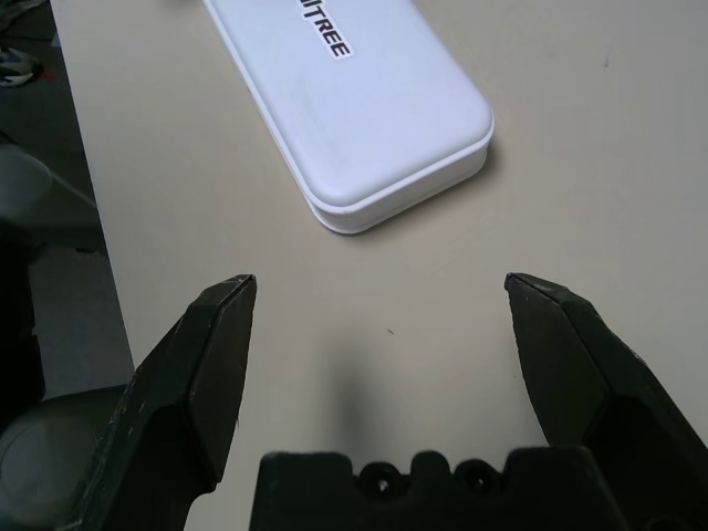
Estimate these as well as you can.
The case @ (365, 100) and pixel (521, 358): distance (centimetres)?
Just about 12.2cm.
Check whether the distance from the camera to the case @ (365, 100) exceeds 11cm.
yes
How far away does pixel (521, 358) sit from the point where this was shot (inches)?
Estimated at 4.4in.
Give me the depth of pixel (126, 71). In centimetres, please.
About 23.8cm from the camera.
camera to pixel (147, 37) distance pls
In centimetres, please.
Close to 24.4cm.
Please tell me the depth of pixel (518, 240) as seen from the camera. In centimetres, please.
Its depth is about 18.6cm.
